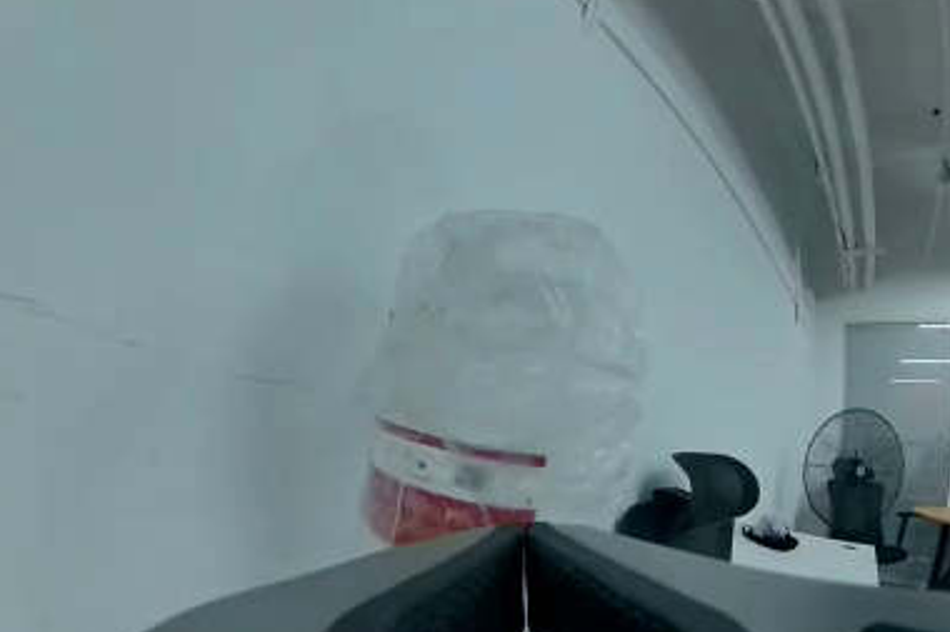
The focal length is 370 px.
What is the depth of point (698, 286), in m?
1.058
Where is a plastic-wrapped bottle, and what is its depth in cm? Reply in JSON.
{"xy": [511, 358], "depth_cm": 25.4}
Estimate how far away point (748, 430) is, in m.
1.448
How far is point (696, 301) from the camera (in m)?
1.041
